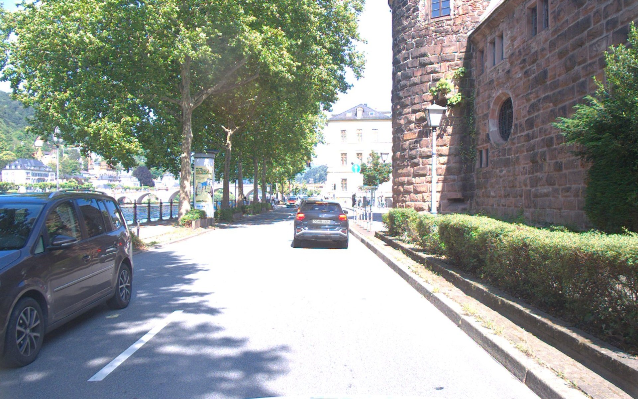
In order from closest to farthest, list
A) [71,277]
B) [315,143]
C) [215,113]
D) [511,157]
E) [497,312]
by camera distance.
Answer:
[71,277], [497,312], [511,157], [215,113], [315,143]

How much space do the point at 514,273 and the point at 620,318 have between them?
7.79 ft

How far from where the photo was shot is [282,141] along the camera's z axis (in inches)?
2530

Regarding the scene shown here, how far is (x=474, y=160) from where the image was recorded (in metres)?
25.5

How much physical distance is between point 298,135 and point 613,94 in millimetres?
41340

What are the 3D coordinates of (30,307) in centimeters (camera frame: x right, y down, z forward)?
(-280, 101, 510)

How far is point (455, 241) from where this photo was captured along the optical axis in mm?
9804

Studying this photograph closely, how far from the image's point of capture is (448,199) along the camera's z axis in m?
26.0

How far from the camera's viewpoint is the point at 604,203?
1150cm

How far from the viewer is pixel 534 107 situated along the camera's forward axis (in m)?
19.0

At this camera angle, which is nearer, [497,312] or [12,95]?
[497,312]

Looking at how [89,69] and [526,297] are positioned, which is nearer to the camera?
[526,297]

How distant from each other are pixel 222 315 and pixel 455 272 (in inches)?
158

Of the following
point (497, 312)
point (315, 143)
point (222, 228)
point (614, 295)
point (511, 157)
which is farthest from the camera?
point (315, 143)

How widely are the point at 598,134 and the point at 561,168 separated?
244 inches

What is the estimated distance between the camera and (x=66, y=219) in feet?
20.0

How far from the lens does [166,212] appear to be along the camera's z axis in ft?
118

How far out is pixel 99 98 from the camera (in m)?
26.6

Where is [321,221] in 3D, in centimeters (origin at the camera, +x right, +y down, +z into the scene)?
(-8, 77, 1672)

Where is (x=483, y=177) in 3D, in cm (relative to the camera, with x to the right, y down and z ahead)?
(727, -81, 2446)

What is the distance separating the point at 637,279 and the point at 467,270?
4.97m

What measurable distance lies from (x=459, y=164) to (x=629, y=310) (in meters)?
21.6

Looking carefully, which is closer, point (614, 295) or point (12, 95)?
point (614, 295)
